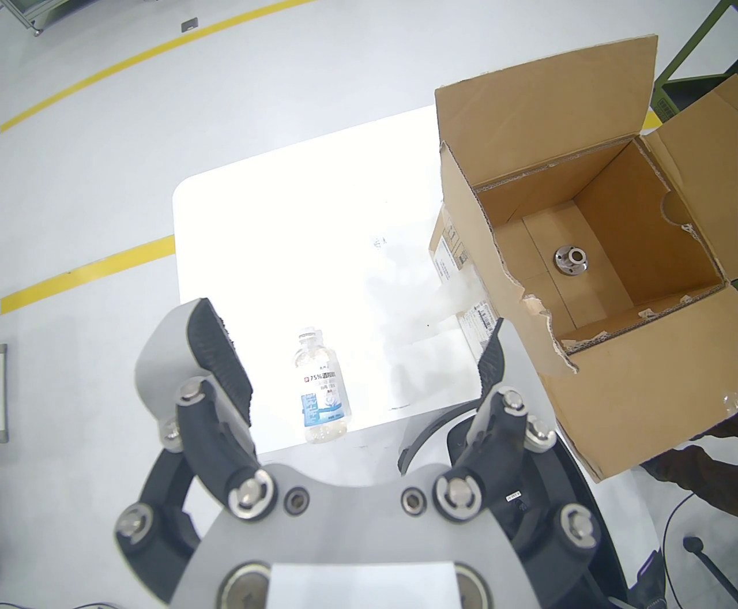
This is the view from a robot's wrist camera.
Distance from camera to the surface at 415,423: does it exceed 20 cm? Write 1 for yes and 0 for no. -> 1
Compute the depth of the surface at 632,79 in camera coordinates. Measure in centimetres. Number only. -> 29.9
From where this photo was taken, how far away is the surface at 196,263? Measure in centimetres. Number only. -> 54.3
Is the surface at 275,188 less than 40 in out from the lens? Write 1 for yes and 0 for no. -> 1
